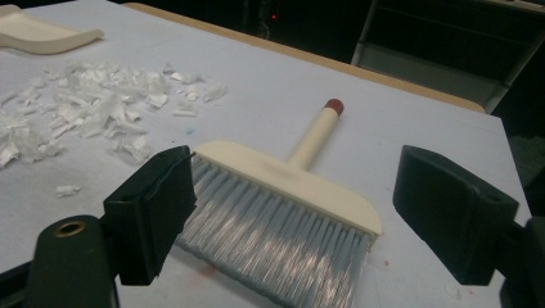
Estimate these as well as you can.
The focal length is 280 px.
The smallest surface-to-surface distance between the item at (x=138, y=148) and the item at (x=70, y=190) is 5 cm.
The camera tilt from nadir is 50°.
